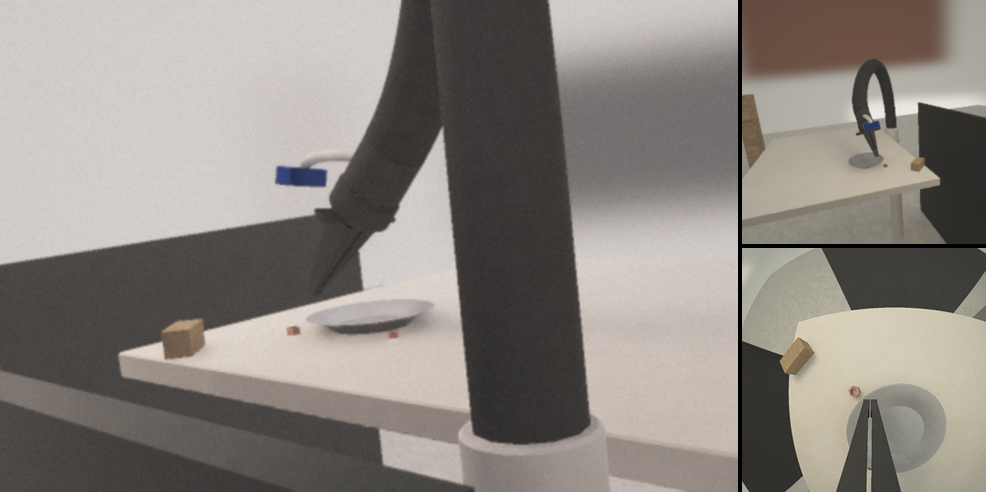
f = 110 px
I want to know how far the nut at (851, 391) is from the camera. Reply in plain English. It's about 0.171 m away.
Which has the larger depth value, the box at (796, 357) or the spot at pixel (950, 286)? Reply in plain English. Looks like the spot at pixel (950, 286).
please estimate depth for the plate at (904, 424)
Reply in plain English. Depth: 0.149 m.
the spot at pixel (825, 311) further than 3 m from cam No.
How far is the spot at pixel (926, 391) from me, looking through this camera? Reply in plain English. I'd estimate 0.138 m.
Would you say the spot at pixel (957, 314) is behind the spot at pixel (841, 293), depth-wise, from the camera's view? No.
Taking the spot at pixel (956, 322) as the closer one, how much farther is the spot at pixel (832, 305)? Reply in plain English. Approximately 1.083 m.
